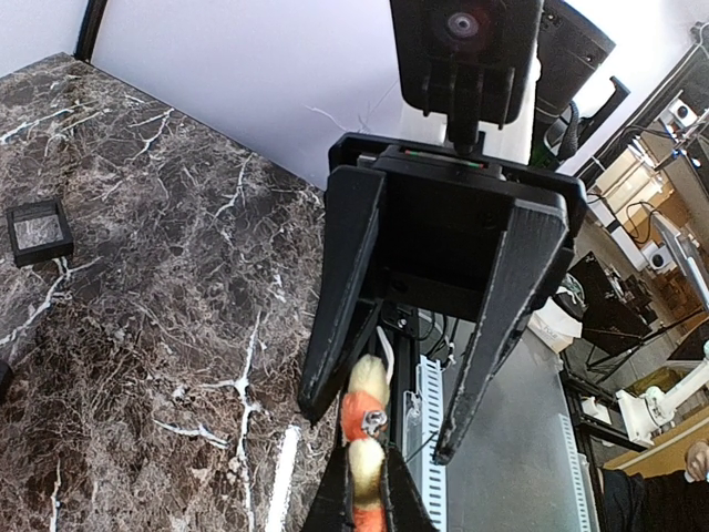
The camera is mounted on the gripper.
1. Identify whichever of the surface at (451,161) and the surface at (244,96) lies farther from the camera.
the surface at (244,96)
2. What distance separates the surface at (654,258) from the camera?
57.0cm
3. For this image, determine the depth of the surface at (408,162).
13.3cm
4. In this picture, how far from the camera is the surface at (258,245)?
50.7cm
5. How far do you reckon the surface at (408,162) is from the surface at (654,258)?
71.4cm
